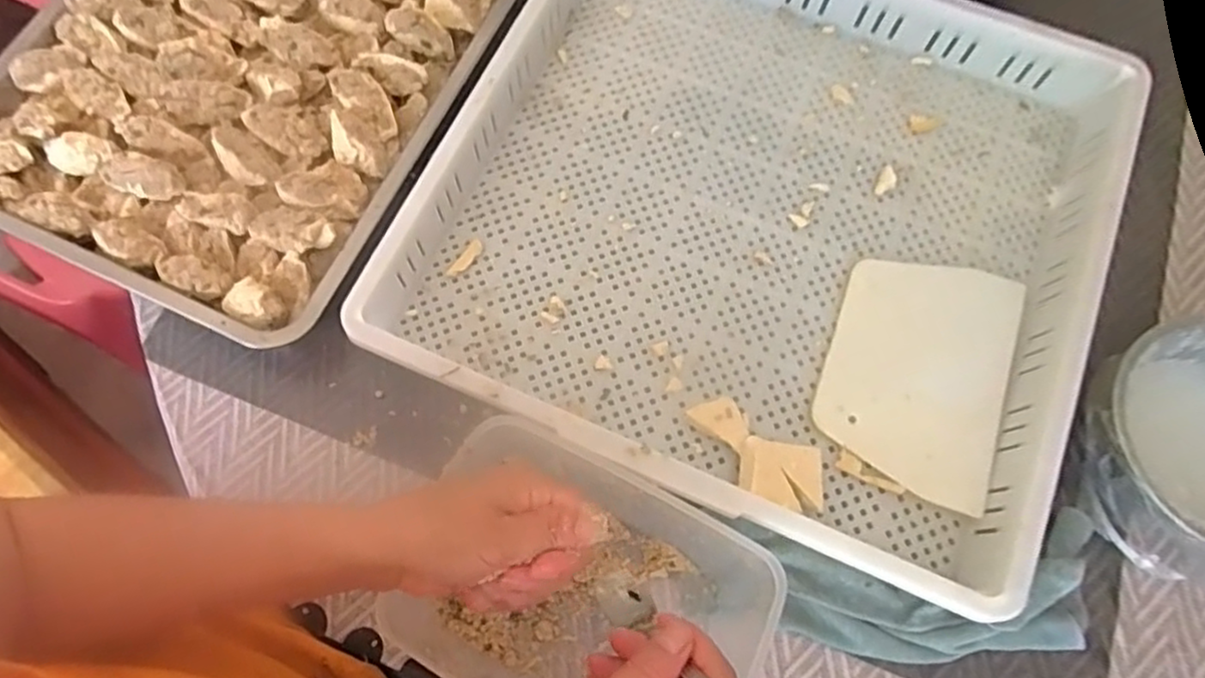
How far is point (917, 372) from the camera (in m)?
0.487
